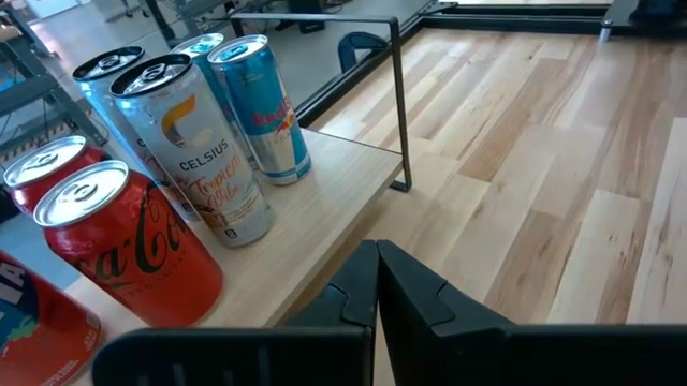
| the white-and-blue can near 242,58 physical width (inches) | 1.9 |
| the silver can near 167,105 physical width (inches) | 2.0 |
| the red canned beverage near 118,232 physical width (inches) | 2.5 |
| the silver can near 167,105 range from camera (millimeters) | 212 |
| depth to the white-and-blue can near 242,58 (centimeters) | 27.2 |
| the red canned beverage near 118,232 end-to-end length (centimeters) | 12.9 |
